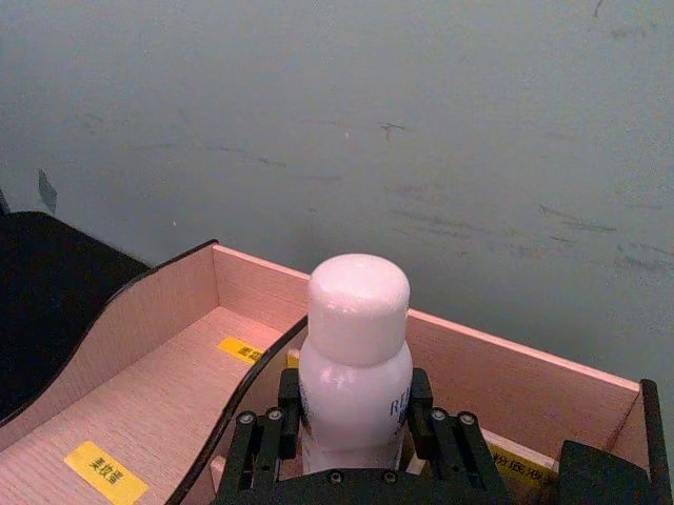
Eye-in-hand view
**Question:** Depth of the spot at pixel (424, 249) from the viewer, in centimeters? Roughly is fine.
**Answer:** Approx. 30 cm

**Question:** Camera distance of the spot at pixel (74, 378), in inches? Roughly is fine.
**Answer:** Approx. 9 in

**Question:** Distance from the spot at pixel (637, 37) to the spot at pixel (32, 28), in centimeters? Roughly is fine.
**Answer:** Approx. 61 cm

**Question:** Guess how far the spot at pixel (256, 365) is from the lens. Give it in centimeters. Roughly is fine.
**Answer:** Approx. 21 cm

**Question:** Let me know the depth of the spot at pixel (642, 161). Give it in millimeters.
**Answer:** Approx. 208 mm

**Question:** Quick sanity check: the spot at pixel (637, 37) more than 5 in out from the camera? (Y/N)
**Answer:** Y

